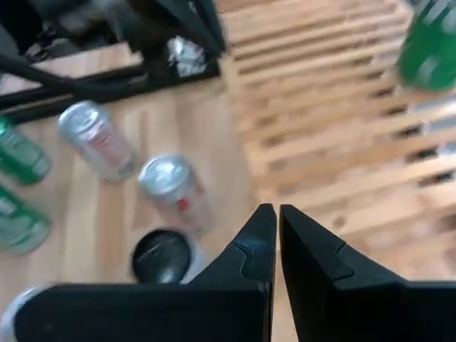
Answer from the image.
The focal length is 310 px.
Edge to edge, how wide is the silver can near (171,184)?

55 mm

